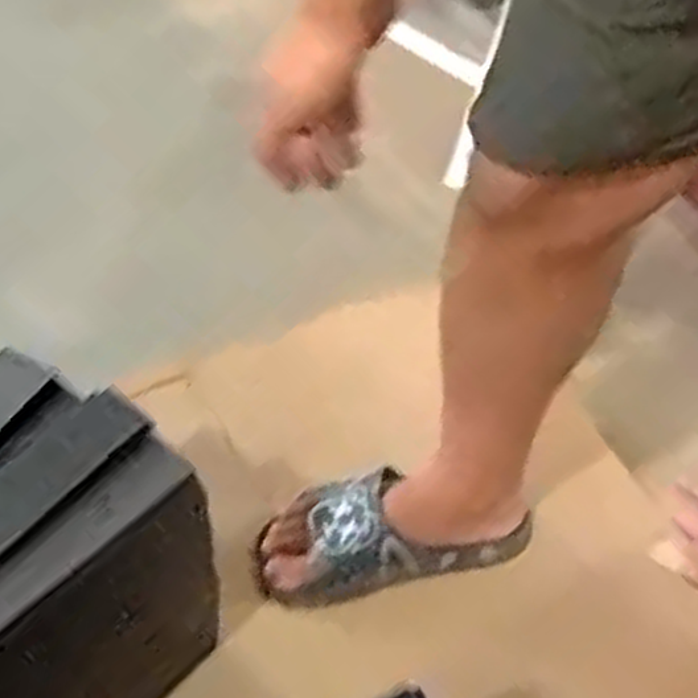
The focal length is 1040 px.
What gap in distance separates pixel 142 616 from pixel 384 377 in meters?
0.53

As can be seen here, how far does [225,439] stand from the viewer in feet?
4.01

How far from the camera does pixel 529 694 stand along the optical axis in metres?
1.01

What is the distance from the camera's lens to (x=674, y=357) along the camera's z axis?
1.50 m

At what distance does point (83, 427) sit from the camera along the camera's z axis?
762 mm

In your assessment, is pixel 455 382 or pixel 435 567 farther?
pixel 435 567

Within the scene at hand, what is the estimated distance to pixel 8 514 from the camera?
27.85 inches

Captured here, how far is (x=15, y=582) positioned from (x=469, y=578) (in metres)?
0.58

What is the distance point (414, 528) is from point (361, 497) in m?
0.06

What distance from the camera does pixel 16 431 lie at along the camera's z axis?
759mm

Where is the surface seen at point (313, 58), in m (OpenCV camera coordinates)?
(-0.022, -0.174, 0.638)

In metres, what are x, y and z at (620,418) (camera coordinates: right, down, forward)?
(0.375, 0.098, 1.472)

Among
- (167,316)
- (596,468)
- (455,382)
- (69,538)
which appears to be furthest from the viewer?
(167,316)

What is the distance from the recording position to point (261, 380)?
1268 mm

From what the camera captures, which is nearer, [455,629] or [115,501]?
[115,501]

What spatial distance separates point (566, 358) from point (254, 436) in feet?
1.54

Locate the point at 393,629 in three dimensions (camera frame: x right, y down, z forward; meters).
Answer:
(0.047, 0.298, 1.097)

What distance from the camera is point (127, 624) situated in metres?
0.82

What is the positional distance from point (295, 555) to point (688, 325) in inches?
29.85

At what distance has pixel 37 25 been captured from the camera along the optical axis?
2.20 m

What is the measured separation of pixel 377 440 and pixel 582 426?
36.7 centimetres

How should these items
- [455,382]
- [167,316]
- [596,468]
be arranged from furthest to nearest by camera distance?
[167,316], [596,468], [455,382]

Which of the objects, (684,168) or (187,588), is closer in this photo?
(684,168)
